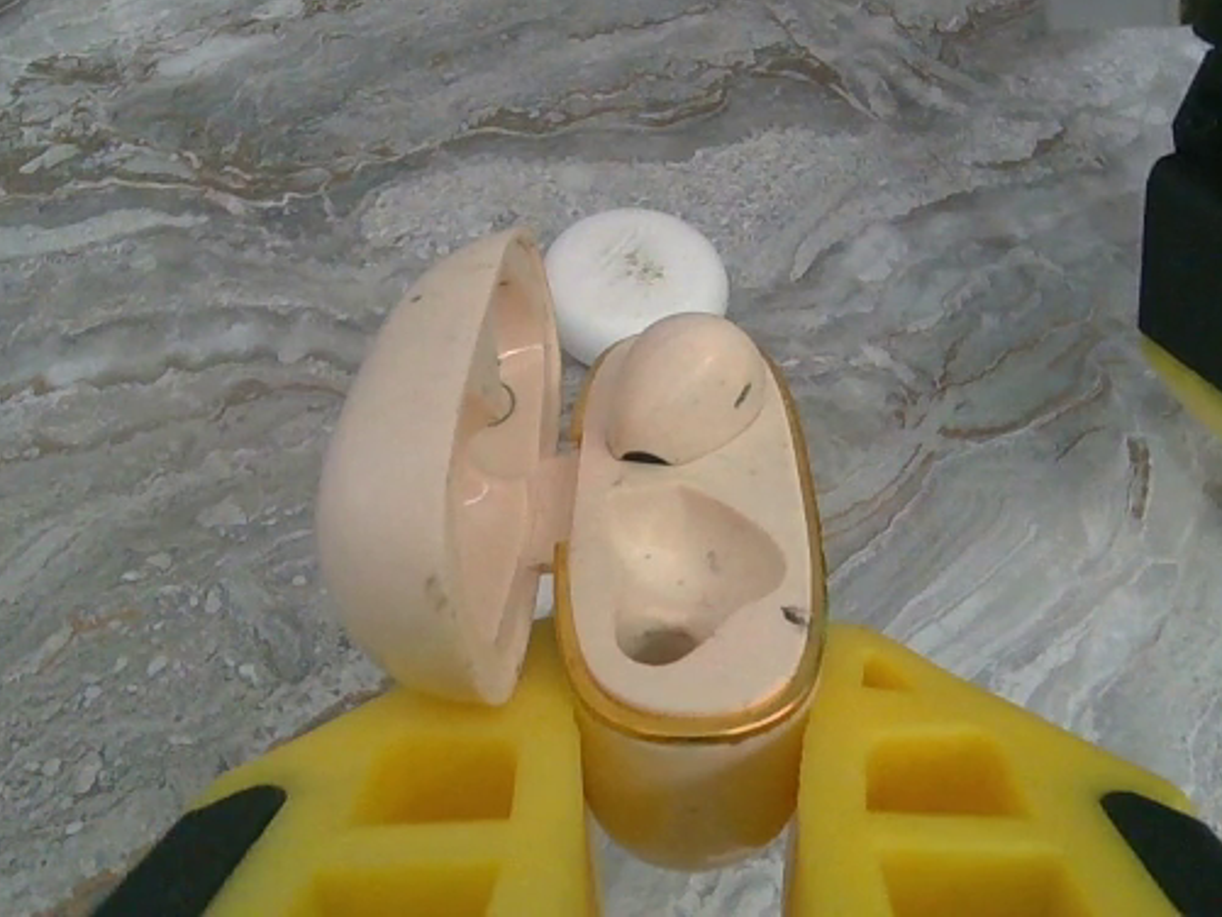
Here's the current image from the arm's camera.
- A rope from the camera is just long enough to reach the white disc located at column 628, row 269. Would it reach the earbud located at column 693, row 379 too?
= yes
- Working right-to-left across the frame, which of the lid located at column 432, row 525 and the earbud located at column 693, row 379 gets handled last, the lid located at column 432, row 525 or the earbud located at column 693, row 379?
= the lid
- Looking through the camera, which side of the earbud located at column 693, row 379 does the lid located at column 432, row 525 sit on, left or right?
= left
